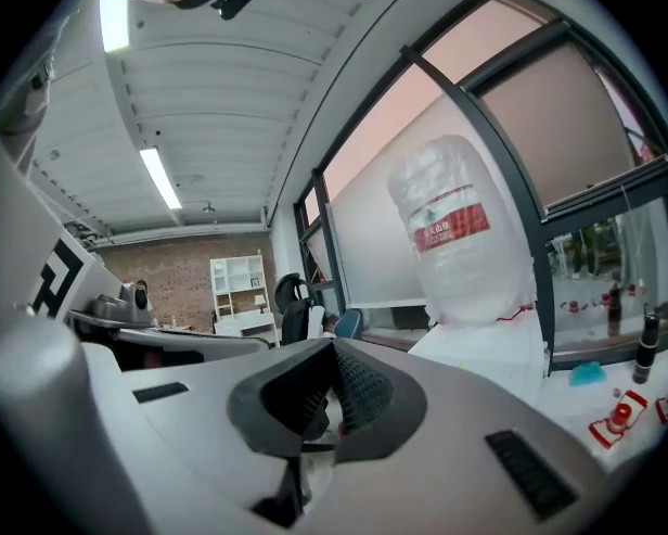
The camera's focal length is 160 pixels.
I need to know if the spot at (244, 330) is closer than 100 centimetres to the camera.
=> No
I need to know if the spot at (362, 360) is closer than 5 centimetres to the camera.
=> No
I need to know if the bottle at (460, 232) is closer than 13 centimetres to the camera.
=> No
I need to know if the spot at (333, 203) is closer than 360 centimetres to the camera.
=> Yes
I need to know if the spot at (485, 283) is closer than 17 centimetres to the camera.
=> No
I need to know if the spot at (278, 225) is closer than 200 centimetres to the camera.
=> No
